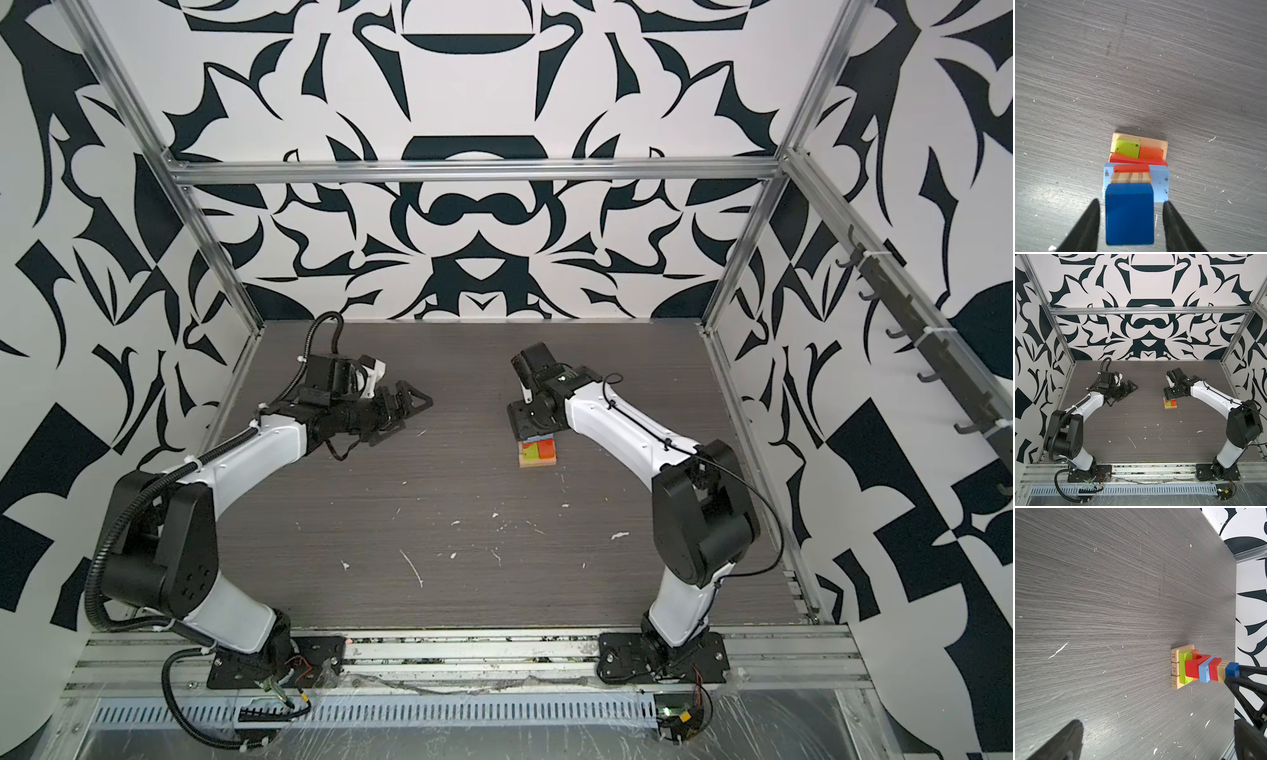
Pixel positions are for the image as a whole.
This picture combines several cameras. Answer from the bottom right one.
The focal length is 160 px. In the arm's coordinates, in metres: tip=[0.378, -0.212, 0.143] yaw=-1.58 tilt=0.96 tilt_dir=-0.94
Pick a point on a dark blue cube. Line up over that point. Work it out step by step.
Dark blue cube: pixel (1232, 668)
Going straight down, the gripper lands at: (1070, 691)
Gap right in the image: about 0.206 m
Gap up in the image: about 0.012 m
Image right, in the arm's axes = (cos(yaw), sin(yaw)) = (cos(-1.58), sin(-1.58)) = (-0.009, -1.000)
Image up, in the arm's axes = (-sin(yaw), cos(yaw)) = (1.000, -0.009)
Move = gap right * image right + gap up * image up = 0.206 * (-0.009, -1.000) + 0.012 * (1.000, -0.009) = (0.010, -0.206) m
Goal = tip + move = (0.378, -0.212) + (0.010, -0.206) = (0.388, -0.418) m
Length of the move = sqrt(0.010^2 + (-0.206)^2) = 0.206 m
Lined up before the move (within 0.02 m)? 0.206 >= 0.02, so no
